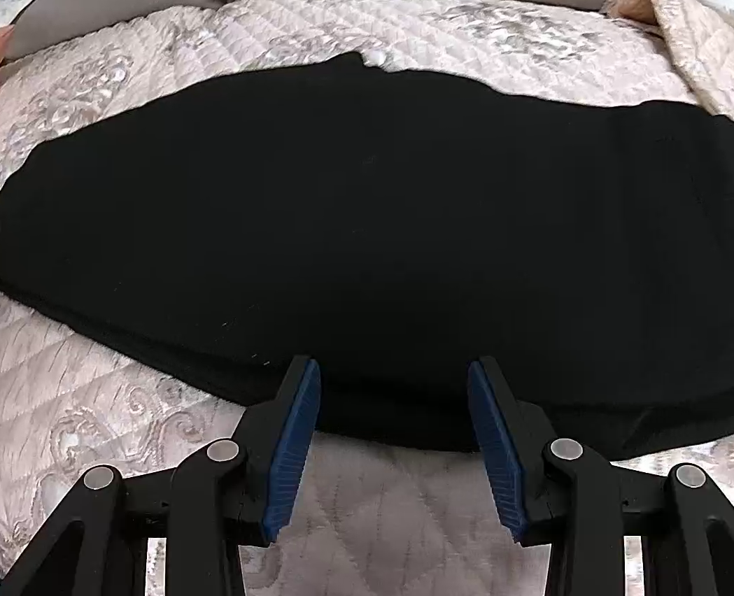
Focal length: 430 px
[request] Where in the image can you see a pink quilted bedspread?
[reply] [394, 531]
